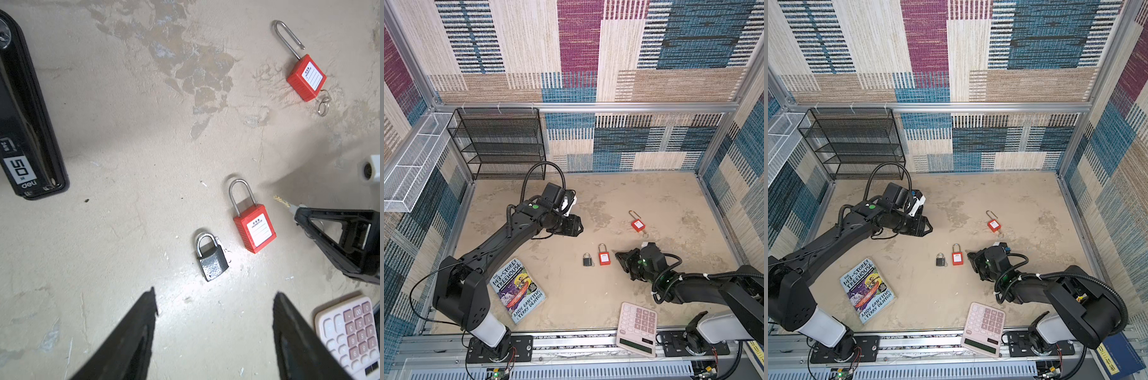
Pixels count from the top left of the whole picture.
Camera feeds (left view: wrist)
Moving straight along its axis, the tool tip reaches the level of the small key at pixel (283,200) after 19.3 centimeters.
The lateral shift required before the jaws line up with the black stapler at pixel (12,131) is 14.8 centimeters left.
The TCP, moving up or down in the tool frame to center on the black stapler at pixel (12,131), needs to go 4.9 centimeters up.
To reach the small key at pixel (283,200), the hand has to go right.
